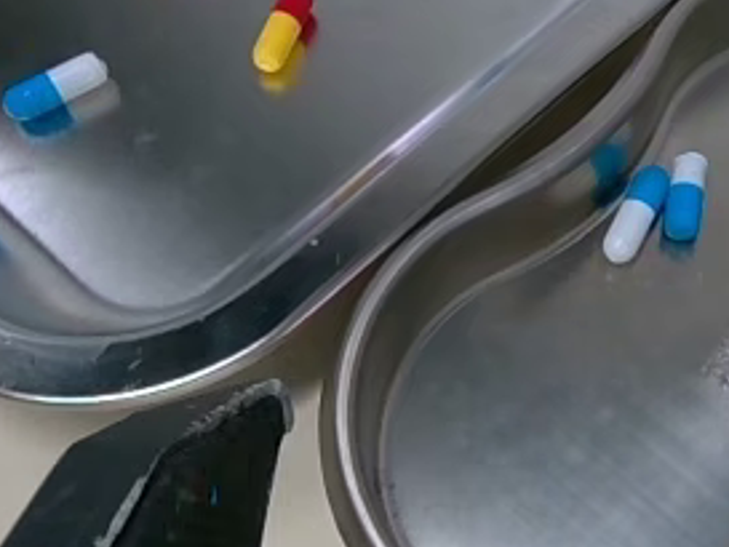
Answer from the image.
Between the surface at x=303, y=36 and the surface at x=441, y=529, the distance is 0.12 metres.
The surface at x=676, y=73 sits 0.21 metres from the camera.
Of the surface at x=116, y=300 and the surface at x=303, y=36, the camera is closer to the surface at x=116, y=300.
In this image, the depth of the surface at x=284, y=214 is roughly 0.22 metres.
